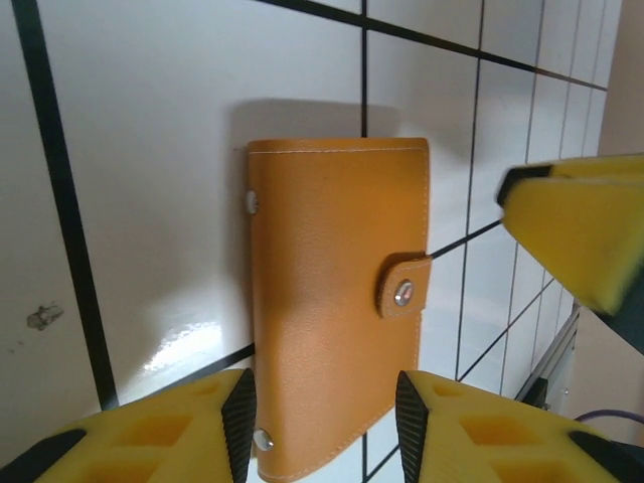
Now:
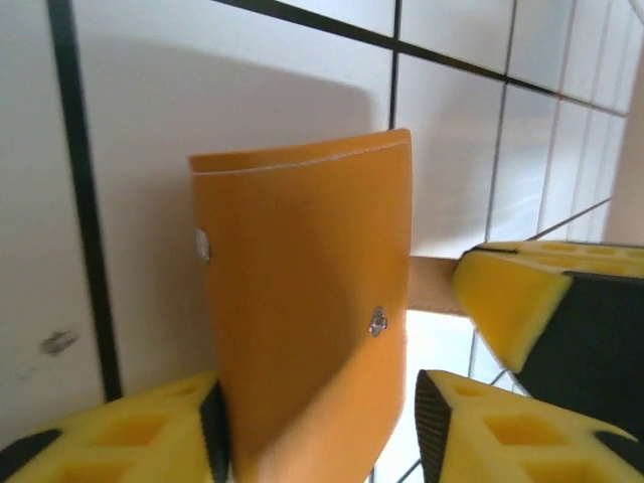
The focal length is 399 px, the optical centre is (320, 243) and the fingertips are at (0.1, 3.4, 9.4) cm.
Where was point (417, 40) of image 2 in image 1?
[386, 17]
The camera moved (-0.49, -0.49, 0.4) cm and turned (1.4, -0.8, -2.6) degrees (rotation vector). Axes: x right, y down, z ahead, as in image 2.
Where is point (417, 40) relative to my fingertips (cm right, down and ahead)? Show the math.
In image 1: (386, 17)
Lens distortion: small
Corrected for the turn = (386, 17) rotated by (-1.4, 0.8, 2.6) degrees = (401, 32)
Parallax in x = 401 - 417 = -16 px
Pixels from centre = 401 - 320 = 81 px
Depth = (focal length * move right - pixels from centre * move ahead) / parallax = (399 * (-0.49) - 81 * 0.4) / (-16) = (-195.51 - 32.4) / (-16) = -227.91 / (-16) = 14.2 cm
Right of the camera = (x - centre x) * depth / focal length = (417 - 320) * 14.2 / 399 = 3.5 cm
Down from the camera = (y - centre y) * depth / focal length = (40 - 243) * 14.2 / 399 = -7.2 cm
From the fingertips = (right, down, depth) - fingertips = (3.5, -7.2, 14.2) - (0.1, 3.4, 9.4) = (3.4, -10.6, 4.8) cm
If I closed now, would that point be between the fingertips? no
